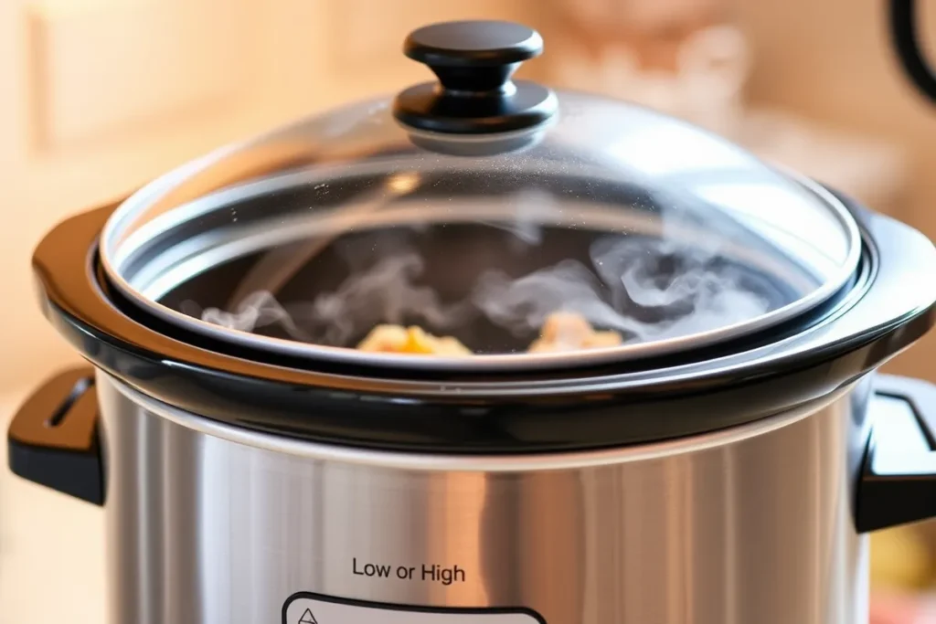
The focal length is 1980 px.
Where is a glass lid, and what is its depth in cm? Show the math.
Position in the image: (482, 229)
Opposite edges: (106, 229), (853, 224)
Span in the image = √((853 - 106)² + (229 - 224)²) = 747 px
Physical span ≈ 24.3 cm
Depth = focal length × physical span / span in the image = 1980 × 24.3 / 747 = 64.4 cm
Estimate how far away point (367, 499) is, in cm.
56.1
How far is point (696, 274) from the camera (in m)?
0.63
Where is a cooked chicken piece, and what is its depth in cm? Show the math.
Position in the image: (410, 342)
Opposite edges: (361, 341), (470, 351)
Span in the image = √((470 - 361)² + (351 - 341)²) = 109 px
Physical span ≈ 3.8 cm
Depth = focal length × physical span / span in the image = 1980 × 3.8 / 109 = 69.0 cm
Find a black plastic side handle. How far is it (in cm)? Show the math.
Position in the image: (60, 437)
Opposite edges: (57, 375), (63, 492)
Span in the image = √((63 - 57)² + (492 - 375)²) = 117 px
Physical span ≈ 3.9 cm
Depth = focal length × physical span / span in the image = 1980 × 3.9 / 117 = 66.0 cm
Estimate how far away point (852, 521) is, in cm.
61.8
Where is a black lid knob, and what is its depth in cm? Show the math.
Position in the image: (474, 79)
Opposite edges: (398, 95), (551, 91)
Span in the image = √((551 - 398)² + (95 - 91)²) = 153 px
Physical span ≈ 5.0 cm
Depth = focal length × physical span / span in the image = 1980 × 5.0 / 153 = 64.7 cm
